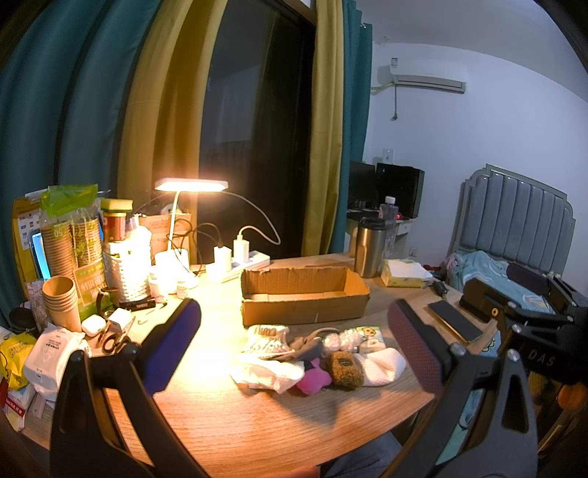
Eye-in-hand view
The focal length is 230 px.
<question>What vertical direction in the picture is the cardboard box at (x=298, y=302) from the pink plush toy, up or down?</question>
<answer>up</answer>
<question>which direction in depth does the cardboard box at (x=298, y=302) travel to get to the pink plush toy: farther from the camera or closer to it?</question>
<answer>closer</answer>
